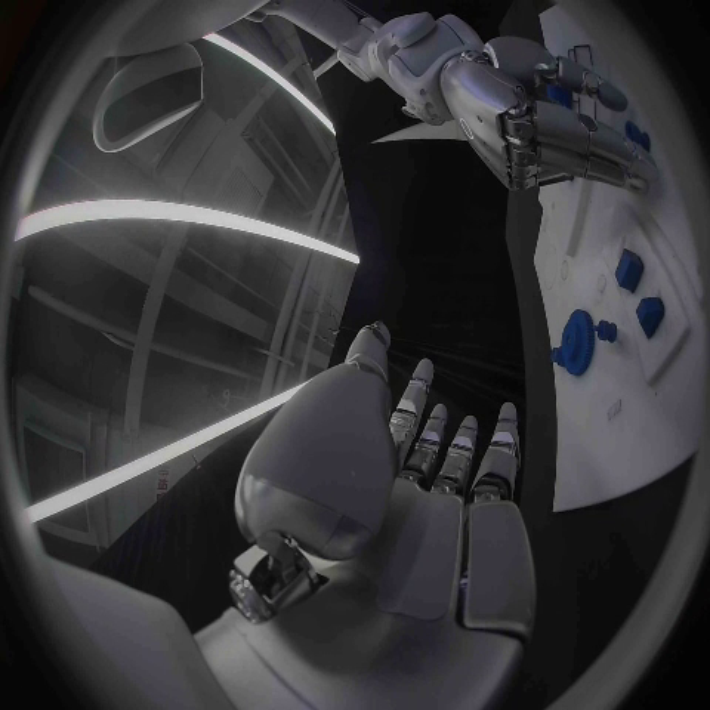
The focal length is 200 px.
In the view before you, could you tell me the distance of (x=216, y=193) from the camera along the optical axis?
4.643 ft

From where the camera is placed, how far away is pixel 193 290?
1.426 metres

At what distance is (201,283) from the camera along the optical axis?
1.488 meters

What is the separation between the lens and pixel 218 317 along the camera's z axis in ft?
5.519

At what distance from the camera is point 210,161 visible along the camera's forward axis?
1260mm

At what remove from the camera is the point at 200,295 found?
149.6 centimetres

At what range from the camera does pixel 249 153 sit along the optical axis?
1558mm

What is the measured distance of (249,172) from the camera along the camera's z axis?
1.634m
